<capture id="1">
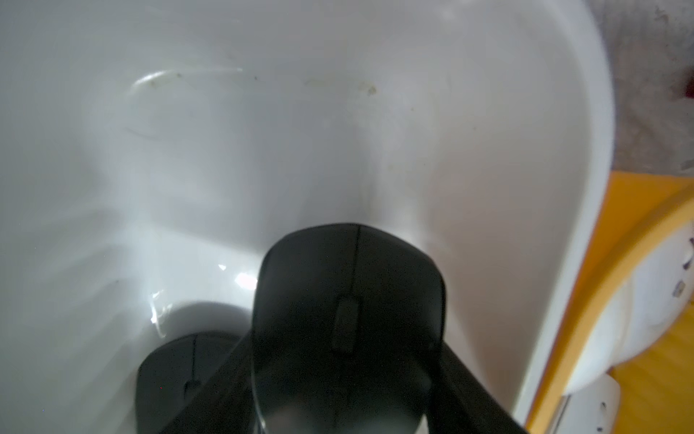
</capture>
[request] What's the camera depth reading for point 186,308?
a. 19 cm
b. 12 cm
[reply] b
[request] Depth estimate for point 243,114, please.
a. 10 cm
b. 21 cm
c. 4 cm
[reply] a
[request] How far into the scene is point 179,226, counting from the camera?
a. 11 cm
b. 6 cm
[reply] a
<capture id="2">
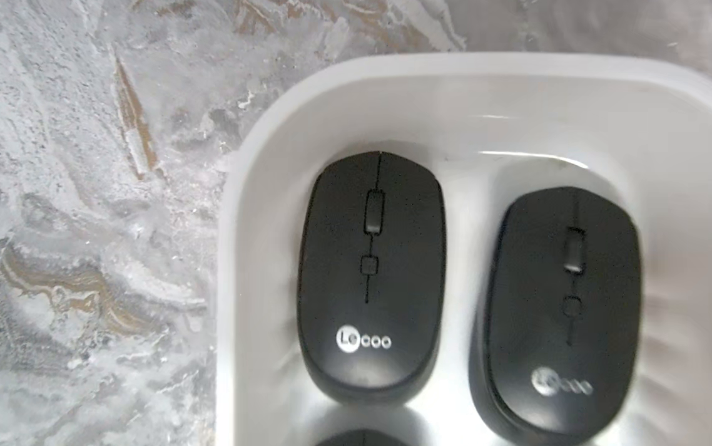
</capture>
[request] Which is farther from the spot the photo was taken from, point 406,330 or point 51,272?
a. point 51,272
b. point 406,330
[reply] a
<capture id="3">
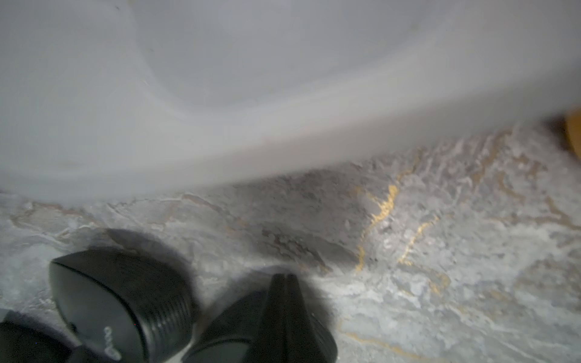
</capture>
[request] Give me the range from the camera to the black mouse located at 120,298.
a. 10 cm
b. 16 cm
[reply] a
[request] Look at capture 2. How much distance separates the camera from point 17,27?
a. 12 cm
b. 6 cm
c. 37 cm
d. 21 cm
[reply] d
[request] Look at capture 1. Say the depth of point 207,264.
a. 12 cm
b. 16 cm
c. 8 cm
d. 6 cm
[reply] a
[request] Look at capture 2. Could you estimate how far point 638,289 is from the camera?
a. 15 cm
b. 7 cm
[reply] a
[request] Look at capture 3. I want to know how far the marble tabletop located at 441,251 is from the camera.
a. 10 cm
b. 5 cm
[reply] a
